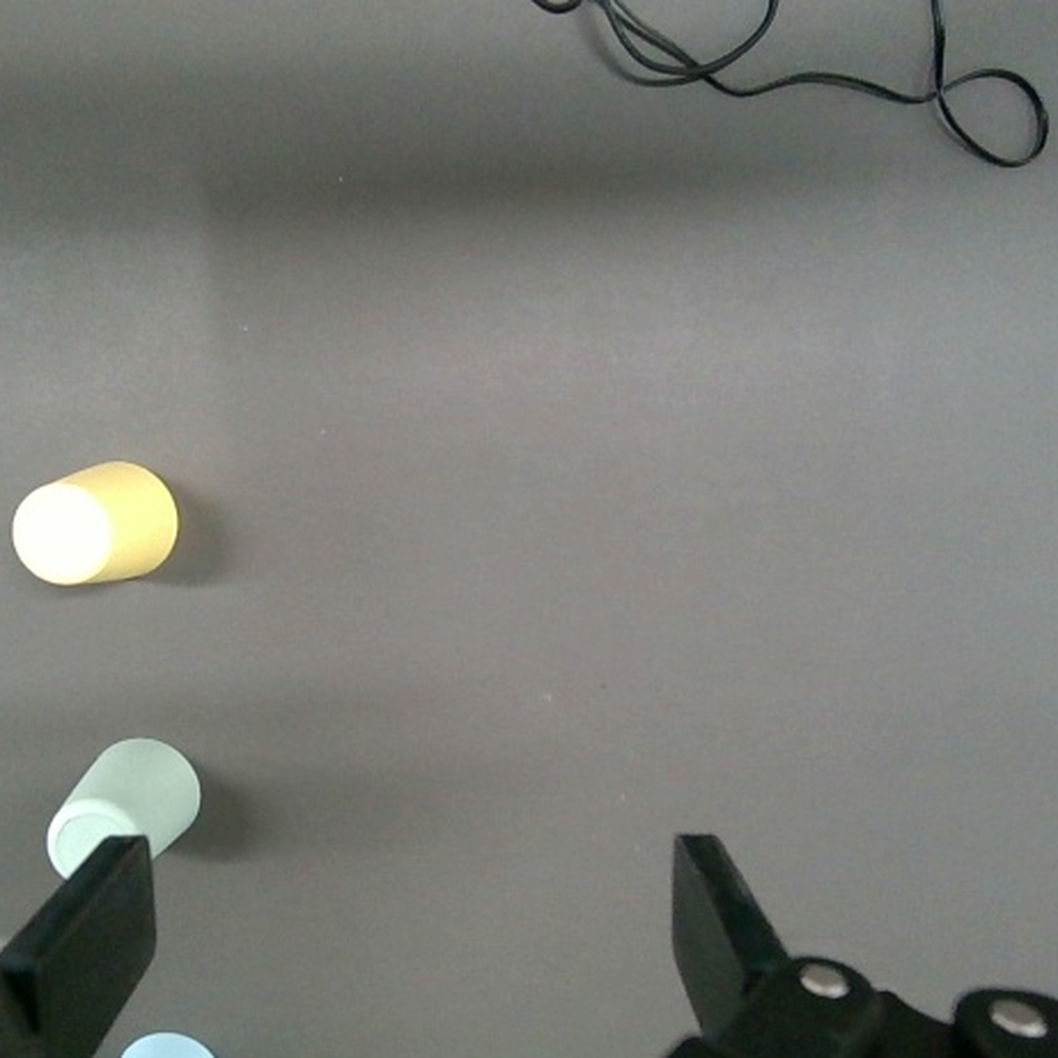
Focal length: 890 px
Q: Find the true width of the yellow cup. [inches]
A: 2.6in
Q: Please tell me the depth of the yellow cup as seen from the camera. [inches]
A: 19.3in
